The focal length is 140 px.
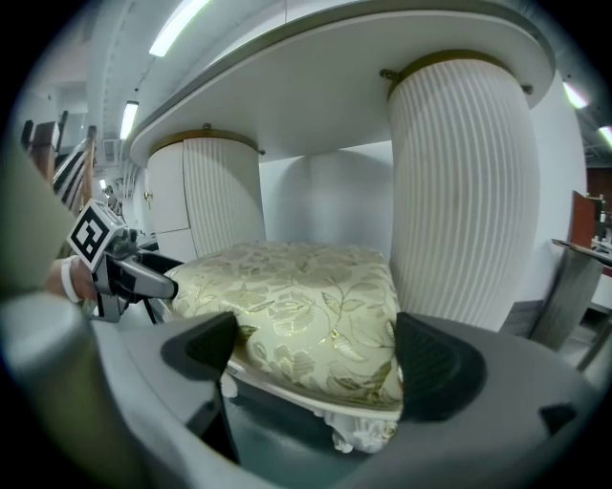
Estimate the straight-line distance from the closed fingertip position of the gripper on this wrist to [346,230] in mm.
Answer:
570

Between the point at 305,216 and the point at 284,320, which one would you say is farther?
the point at 305,216

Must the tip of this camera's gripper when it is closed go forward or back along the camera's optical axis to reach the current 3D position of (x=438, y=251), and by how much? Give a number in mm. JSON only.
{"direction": "forward", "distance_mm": 56}

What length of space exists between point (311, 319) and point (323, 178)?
0.63 metres

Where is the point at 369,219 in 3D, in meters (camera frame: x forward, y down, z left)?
(0.589, -0.103, -0.241)

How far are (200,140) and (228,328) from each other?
1.396 feet

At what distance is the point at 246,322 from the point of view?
0.281ft

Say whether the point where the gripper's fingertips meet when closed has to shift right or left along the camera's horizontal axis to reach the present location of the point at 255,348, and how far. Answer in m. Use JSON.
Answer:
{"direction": "left", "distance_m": 0.030}

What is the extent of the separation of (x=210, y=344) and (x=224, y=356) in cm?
1.8

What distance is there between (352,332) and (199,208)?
0.41 meters

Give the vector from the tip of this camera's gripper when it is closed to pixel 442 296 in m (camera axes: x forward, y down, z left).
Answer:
(0.056, 0.026, -0.197)

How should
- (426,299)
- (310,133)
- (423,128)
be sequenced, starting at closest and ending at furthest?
(423,128), (426,299), (310,133)

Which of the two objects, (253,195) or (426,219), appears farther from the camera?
(253,195)

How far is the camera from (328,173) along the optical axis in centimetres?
60.4

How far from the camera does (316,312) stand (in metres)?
0.09

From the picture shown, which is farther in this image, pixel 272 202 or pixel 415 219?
pixel 272 202

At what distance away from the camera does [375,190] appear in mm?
549

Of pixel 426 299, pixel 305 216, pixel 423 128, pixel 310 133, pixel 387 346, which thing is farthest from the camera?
pixel 305 216

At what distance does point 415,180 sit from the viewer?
0.583 feet

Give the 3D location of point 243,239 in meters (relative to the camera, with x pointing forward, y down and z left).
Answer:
(0.409, -0.012, 0.210)

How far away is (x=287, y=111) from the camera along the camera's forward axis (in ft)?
0.86

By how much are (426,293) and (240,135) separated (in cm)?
57.7

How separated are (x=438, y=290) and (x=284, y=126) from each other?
50.7 cm

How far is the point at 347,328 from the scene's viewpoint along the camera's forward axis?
0.277 ft

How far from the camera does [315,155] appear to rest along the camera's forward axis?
23.74 inches

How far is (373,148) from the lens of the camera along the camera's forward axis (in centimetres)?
50.1

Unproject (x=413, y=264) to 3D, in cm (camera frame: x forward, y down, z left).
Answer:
(20.7, 3.4, -16.4)
